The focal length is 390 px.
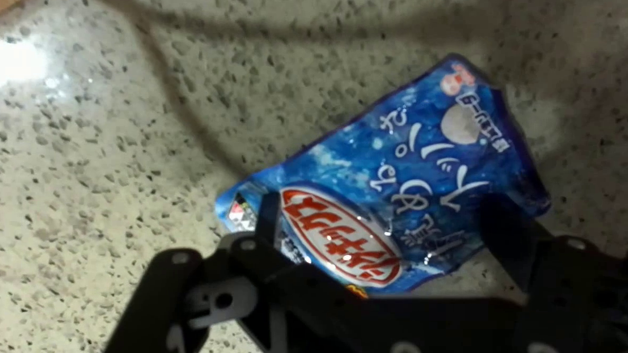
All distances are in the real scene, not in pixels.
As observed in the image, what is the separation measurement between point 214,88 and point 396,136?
0.070 metres

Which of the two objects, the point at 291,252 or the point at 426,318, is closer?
the point at 426,318

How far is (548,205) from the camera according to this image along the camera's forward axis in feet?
0.539

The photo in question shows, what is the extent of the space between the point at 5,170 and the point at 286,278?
12.5cm

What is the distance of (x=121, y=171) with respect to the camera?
0.492 feet

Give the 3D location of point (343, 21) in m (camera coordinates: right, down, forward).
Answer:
(0.011, -0.056, 0.140)

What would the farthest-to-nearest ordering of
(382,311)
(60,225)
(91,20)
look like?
1. (60,225)
2. (91,20)
3. (382,311)

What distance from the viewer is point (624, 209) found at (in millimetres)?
173

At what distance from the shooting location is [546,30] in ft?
0.479

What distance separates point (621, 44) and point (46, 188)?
22.9 cm

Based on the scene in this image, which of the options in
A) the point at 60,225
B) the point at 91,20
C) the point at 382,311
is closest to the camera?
the point at 382,311

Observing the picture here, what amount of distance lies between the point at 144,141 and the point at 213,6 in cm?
5.6

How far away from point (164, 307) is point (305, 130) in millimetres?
83

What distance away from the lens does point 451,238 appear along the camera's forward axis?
0.160 meters

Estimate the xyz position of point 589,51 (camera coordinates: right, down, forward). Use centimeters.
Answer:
(10.6, -4.8, 15.0)

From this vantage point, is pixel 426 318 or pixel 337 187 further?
pixel 337 187

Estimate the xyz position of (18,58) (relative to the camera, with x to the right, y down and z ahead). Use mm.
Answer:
(-104, -42, 136)

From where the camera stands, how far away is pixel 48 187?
150 millimetres

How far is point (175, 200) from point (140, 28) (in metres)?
0.065

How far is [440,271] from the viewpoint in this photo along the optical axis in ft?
0.538

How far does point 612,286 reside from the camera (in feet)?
0.369

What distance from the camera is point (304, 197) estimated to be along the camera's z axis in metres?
0.151

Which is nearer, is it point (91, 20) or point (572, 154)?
point (91, 20)
